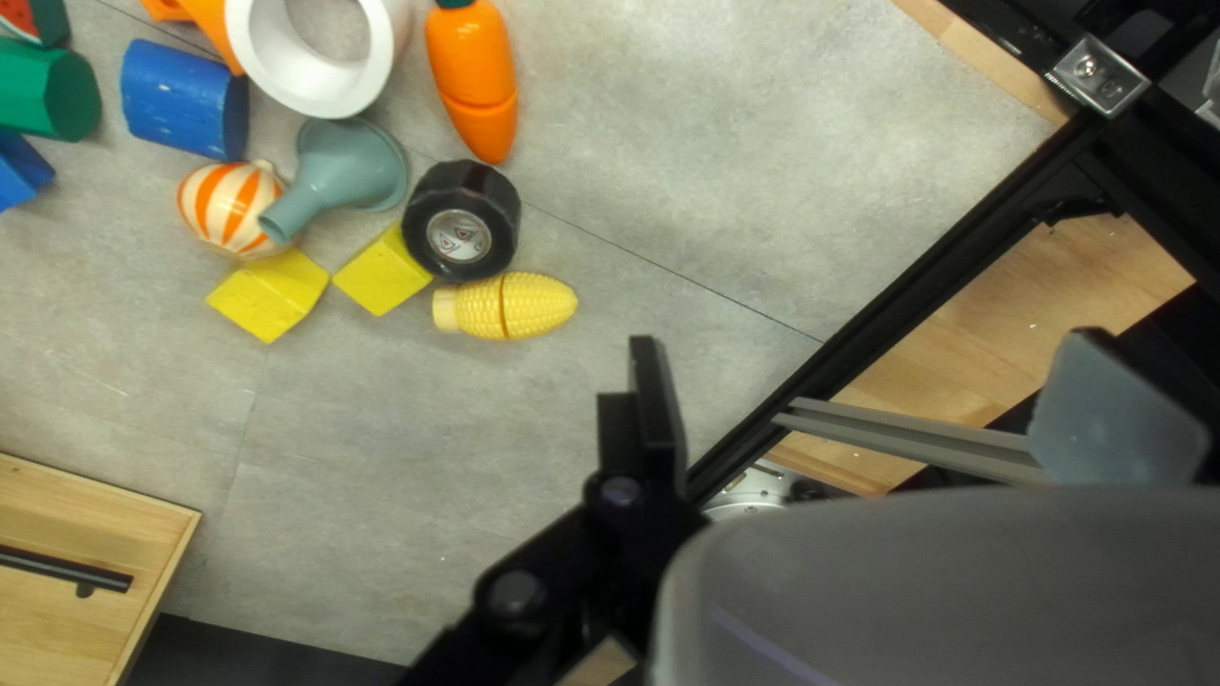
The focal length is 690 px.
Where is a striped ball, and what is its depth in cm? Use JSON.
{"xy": [226, 191], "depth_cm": 31.5}
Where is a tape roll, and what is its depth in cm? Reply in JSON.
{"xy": [464, 206], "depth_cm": 32.2}
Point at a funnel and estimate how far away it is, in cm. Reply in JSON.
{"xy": [349, 155], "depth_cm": 32.2}
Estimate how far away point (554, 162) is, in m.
0.342
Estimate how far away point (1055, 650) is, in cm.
6.4
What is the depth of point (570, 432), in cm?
49.0
